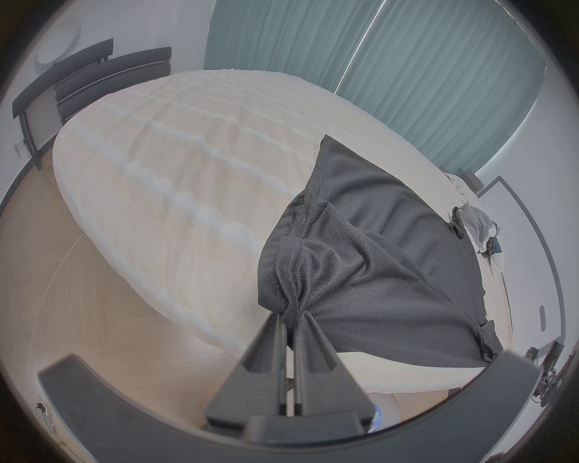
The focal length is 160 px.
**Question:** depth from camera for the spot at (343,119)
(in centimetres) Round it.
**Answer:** approx. 45 cm

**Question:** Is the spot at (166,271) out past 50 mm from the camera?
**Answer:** yes

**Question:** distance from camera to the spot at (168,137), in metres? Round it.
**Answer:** approx. 0.15 m

